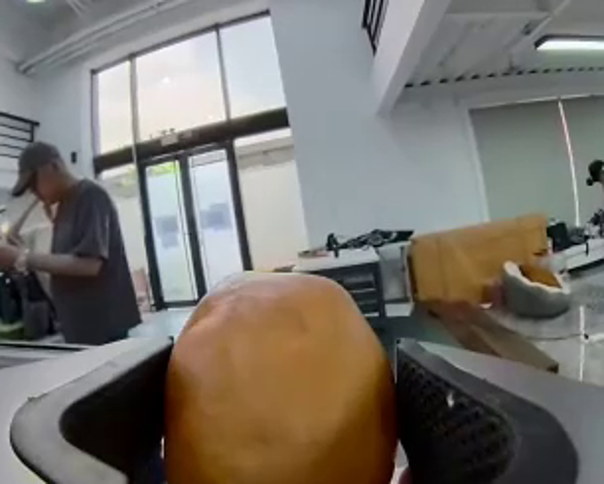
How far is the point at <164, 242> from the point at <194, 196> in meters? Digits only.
0.86
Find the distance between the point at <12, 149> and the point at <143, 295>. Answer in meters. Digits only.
3.63
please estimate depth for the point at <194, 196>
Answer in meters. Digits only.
4.18
